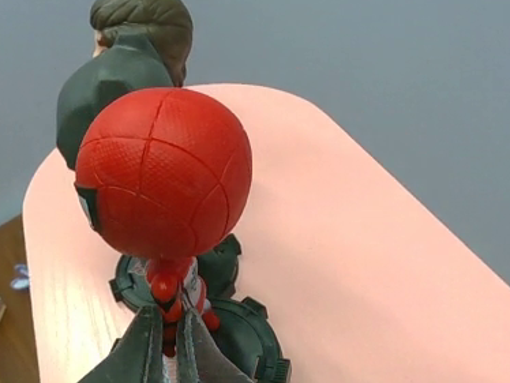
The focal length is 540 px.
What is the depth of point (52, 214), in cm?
28.7
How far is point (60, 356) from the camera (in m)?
0.218
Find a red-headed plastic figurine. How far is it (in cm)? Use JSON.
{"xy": [162, 181], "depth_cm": 10.6}
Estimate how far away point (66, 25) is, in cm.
84.8
